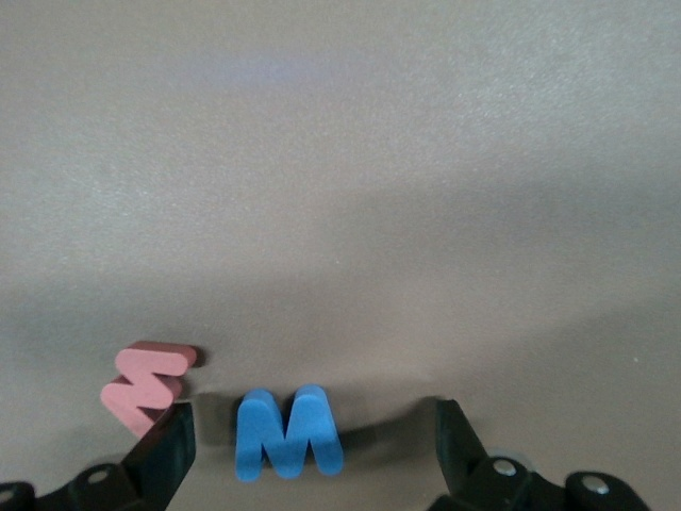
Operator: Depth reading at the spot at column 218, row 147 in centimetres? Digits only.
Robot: 14.0
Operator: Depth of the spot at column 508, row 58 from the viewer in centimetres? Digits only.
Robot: 13.5
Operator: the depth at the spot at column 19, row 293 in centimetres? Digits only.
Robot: 14.8
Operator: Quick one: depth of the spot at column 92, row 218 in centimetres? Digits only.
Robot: 14.4
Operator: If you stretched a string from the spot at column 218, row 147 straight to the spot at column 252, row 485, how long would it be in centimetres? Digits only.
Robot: 12.6
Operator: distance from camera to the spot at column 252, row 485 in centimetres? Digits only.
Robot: 15.6
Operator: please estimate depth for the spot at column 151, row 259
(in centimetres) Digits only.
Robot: 14.6
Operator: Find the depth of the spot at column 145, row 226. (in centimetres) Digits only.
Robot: 14.4
